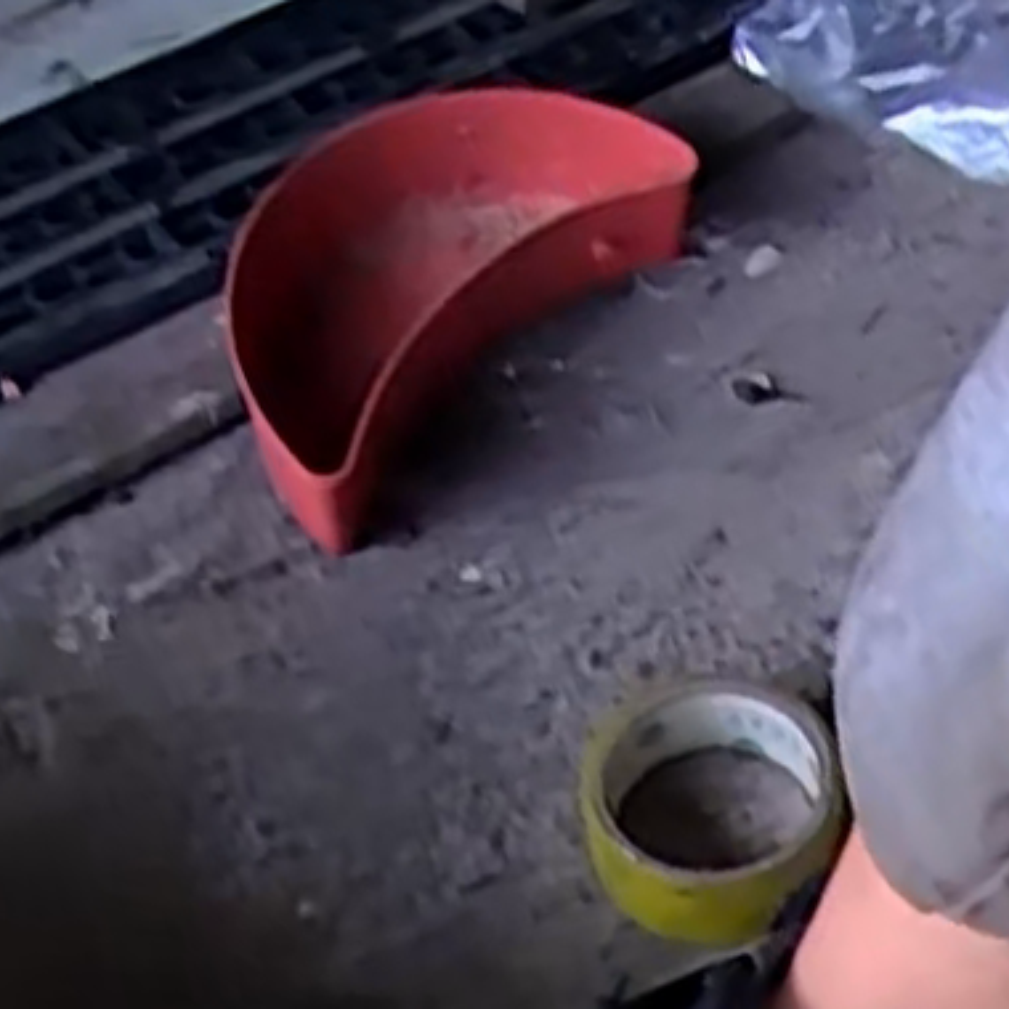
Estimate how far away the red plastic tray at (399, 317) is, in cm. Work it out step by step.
Edges: (280, 501), (681, 138)
Actual size ≈ 25.3 cm
Size in the image = sqrt((681 - 280)^2 + (501 - 138)^2) = 541 px
Focal length ≈ 1780 px
Depth = focal length * actual size / size in the image = 1780 * 25.3 / 541 = 83.2 cm
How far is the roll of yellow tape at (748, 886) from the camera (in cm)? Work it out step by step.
Edges: (710, 678), (712, 947)
Actual size ≈ 10.3 cm
Size in the image = sqrt((712 - 710)^2 + (947 - 678)^2) = 269 px
Depth = focal length * actual size / size in the image = 1780 * 10.3 / 269 = 68.2 cm
